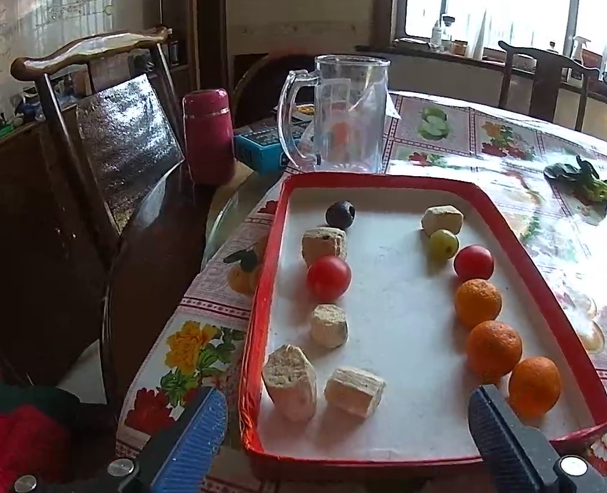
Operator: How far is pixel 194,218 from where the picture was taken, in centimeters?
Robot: 45.1 cm.
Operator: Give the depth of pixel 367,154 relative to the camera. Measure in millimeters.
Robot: 406 mm.
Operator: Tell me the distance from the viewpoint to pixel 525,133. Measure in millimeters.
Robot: 527 mm.
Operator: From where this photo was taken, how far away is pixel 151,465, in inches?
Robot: 2.8 in.
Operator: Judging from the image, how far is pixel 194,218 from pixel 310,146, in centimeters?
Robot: 17.2 cm.
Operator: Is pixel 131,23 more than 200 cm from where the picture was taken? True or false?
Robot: False.
